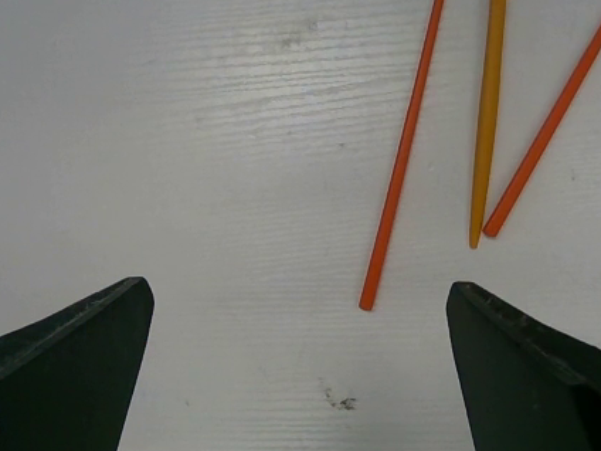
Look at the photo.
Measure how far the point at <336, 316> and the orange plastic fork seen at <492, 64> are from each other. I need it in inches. 5.7 inches
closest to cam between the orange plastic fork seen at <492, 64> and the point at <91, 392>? the point at <91, 392>
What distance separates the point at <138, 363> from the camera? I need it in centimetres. 14.4 centimetres
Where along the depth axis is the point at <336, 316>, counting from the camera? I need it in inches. 11.0 inches
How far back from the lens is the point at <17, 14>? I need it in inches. 12.1 inches
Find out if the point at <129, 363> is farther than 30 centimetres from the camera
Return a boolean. false
